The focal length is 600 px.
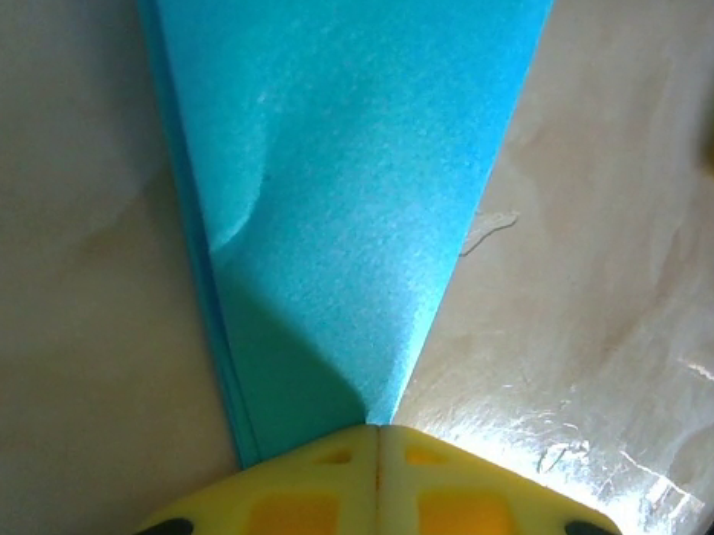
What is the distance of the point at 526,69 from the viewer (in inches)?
3.38

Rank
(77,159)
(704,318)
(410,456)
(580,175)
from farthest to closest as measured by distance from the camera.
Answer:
(704,318), (580,175), (410,456), (77,159)

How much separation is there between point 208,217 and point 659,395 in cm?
15.2

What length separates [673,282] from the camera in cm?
14.8

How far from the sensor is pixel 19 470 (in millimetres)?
63

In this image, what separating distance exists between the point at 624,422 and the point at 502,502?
104 mm

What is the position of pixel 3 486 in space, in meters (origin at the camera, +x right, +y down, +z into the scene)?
(-0.036, 0.022, 0.063)

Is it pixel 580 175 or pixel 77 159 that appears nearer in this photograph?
pixel 77 159

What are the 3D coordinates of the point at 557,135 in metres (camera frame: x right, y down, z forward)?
(0.033, -0.022, 0.098)

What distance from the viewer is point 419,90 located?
7.4 centimetres

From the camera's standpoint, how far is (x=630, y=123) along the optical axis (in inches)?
4.37

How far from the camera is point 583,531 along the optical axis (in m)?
0.063

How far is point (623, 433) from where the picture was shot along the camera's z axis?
0.162 metres

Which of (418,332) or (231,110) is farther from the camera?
(418,332)

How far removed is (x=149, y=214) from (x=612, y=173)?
88 mm

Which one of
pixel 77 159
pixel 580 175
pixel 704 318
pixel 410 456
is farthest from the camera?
pixel 704 318

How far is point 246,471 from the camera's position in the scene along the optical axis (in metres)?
0.078

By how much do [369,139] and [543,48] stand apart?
0.118 ft

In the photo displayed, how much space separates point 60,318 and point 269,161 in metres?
0.026

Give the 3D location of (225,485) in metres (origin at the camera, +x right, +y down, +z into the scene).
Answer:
(-0.016, 0.026, 0.074)

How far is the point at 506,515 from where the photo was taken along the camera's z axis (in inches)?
2.74

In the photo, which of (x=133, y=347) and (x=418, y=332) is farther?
(x=418, y=332)
